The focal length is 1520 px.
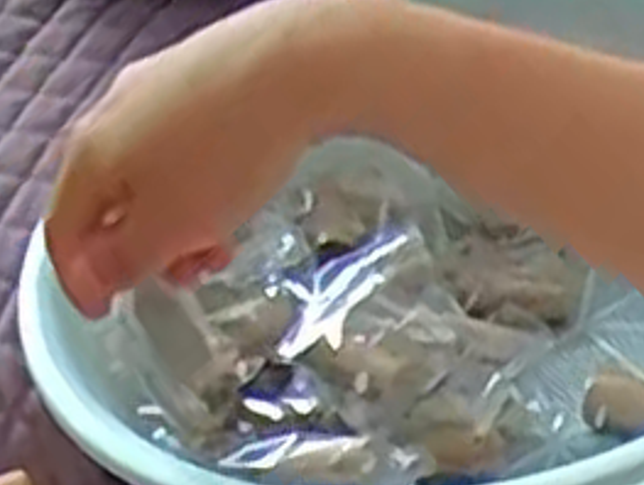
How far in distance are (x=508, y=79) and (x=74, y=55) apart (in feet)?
1.539

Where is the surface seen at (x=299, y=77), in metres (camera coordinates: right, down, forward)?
(-0.006, -0.043, 0.397)

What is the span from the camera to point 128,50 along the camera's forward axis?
83.8 cm

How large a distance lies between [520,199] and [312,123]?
0.060 meters

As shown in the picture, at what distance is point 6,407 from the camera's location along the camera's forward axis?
701 mm

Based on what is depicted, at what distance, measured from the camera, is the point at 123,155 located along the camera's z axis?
0.435m

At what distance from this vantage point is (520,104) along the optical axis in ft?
1.330

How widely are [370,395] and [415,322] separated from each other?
36mm

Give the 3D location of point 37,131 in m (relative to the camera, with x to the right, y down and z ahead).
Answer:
(-0.146, -0.057, 0.791)

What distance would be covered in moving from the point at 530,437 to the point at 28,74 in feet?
1.197

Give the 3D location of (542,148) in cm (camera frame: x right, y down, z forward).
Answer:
(6.0, -2.5, 40.8)

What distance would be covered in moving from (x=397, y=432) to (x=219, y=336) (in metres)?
0.084

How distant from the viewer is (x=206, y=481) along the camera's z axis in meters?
0.480

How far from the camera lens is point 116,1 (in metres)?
0.855

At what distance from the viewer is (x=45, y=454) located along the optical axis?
2.279 feet

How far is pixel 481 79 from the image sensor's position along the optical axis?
0.403 meters

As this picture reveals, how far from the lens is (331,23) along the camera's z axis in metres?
0.394
